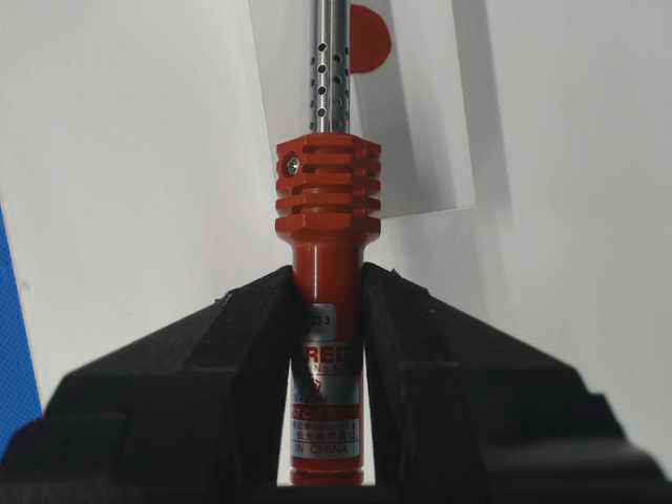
**Question:** What is the depth value of the spot at (560,482)?
**Answer:** approx. 6.4 centimeters

**Question:** I'm wondering how far the spot at (95,70) is from the spot at (189,215).
**Answer:** approx. 5.1 centimeters

**Question:** Find the distance between the spot at (560,482) and the spot at (664,291).
**Answer:** approx. 16.6 centimeters

**Question:** Could you estimate how far the spot at (257,21) is from the camera?
**Answer:** approx. 18.5 centimeters

**Question:** Straight-line distance, the spot at (546,140) to the spot at (412,255)?
**Answer:** approx. 5.3 centimeters

**Question:** Is the spot at (546,140) less than 40 centimeters away from where the picture was taken? Return a boolean.
**Answer:** true

